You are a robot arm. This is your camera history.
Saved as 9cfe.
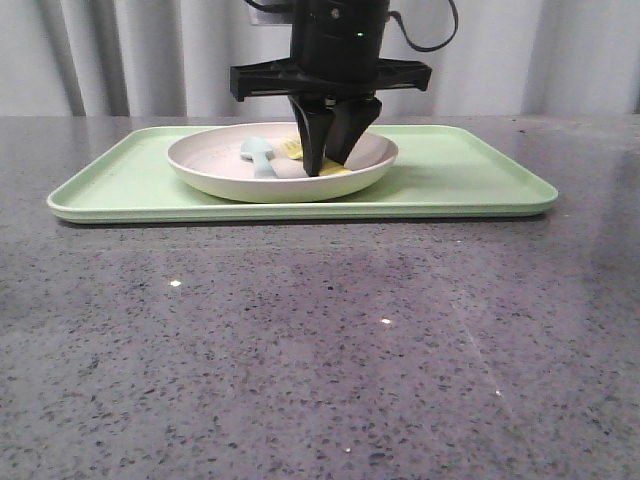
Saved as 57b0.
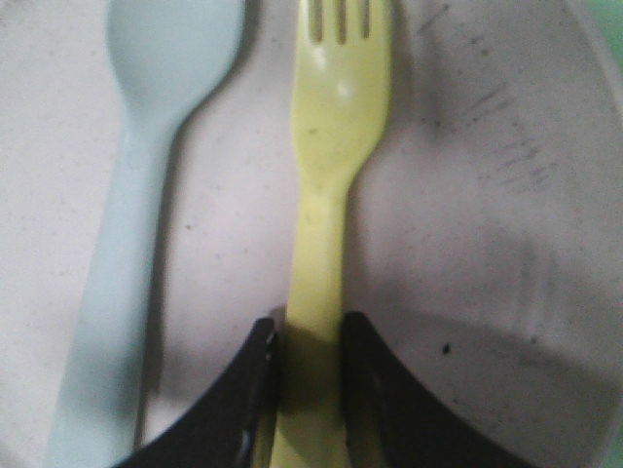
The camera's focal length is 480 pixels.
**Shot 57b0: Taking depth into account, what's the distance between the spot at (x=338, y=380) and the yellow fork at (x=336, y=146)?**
about 5.3 centimeters

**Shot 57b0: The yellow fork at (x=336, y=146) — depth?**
about 11.4 centimeters

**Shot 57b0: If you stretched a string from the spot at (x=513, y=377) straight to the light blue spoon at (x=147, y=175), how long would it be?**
about 10.6 centimeters

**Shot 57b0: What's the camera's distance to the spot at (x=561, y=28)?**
about 11.9 centimeters

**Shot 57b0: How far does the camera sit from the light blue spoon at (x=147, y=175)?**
about 11.6 centimeters

